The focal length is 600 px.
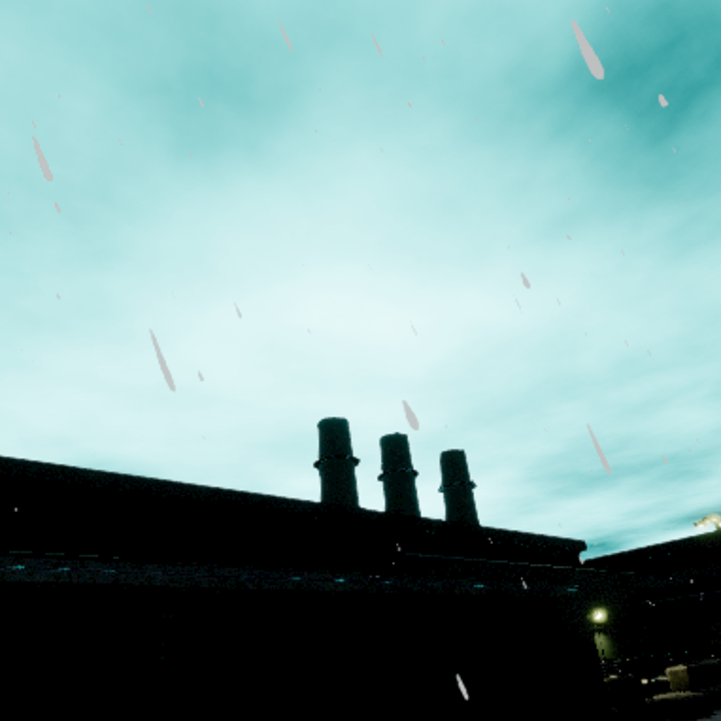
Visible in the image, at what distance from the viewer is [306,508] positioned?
27264mm

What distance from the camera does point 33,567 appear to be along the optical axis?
4.74 meters

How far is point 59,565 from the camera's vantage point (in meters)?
4.87

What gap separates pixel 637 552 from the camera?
49889 millimetres

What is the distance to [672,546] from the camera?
4793 centimetres
